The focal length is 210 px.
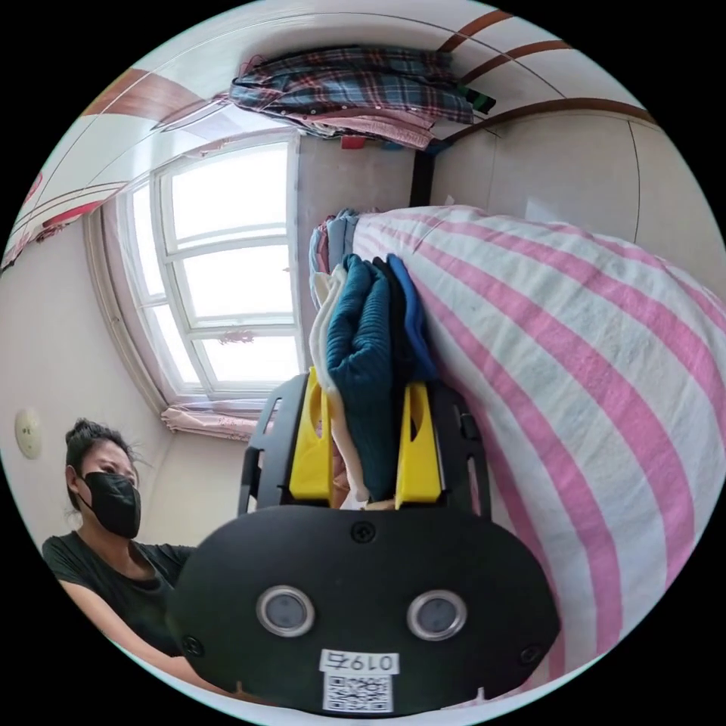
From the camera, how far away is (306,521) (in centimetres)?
4.6

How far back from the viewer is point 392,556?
1.54 inches

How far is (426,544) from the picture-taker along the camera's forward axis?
1.61 inches

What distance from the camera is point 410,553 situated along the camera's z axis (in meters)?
0.040

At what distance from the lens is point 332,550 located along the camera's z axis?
0.040 meters
